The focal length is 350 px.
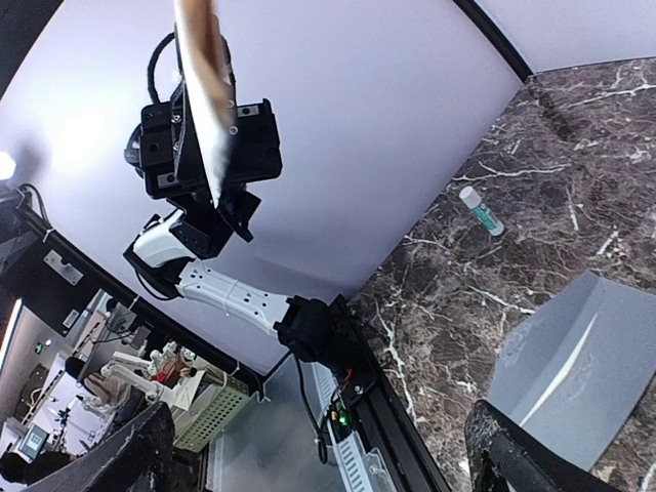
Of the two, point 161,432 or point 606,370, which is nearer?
point 161,432

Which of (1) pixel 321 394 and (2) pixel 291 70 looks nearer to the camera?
(1) pixel 321 394

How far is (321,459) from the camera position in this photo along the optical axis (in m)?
0.460

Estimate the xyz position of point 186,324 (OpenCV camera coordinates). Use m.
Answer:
(-0.299, 0.175, 0.745)

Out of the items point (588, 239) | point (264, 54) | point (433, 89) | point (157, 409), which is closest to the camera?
point (157, 409)

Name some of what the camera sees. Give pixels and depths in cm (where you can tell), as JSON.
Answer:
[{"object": "envelope", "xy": [574, 359], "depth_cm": 27.0}, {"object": "glue stick", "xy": [482, 210], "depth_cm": 46.3}, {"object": "letter", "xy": [200, 72]}]

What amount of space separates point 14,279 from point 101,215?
0.327 metres

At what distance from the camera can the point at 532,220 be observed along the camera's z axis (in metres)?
0.436

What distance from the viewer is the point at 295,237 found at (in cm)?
72.7

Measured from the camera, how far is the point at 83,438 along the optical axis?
2.622 m

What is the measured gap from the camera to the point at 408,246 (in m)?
0.684

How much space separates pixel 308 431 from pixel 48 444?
3340 millimetres

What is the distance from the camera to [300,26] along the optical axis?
61.7cm

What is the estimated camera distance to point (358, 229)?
74.6 cm

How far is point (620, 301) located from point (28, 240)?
43.52 inches

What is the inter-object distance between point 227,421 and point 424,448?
2.013 ft

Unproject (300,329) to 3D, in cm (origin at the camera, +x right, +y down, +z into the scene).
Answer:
(-2.6, 12.3, 51.4)

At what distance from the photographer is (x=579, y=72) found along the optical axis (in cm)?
50.5
